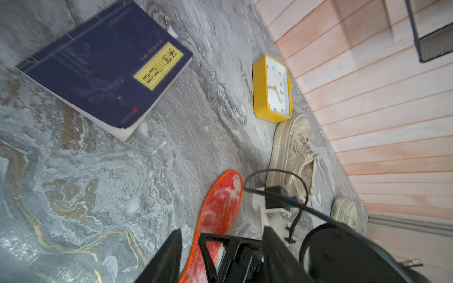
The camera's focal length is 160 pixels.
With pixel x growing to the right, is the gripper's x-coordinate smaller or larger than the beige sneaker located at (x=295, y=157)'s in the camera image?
Smaller.

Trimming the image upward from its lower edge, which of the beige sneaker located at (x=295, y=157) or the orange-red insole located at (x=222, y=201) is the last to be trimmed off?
The beige sneaker.

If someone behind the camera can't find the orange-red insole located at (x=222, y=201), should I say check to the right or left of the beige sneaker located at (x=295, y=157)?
Left.

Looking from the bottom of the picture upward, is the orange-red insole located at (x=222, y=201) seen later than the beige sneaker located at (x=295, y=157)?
No.

